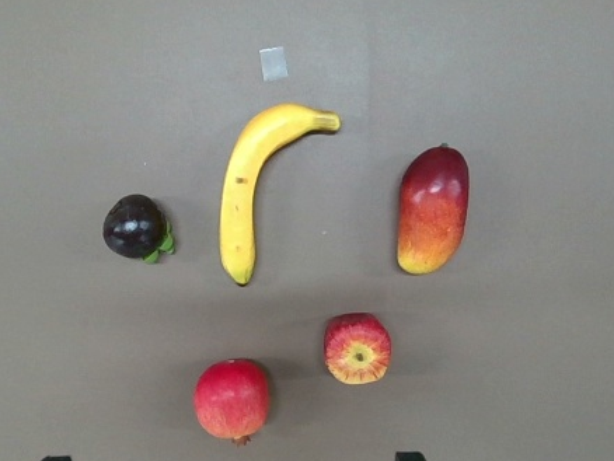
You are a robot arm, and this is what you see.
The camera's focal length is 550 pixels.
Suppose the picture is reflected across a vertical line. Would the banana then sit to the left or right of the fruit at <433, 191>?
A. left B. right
B.
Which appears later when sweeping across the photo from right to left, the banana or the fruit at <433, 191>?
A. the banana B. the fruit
A.
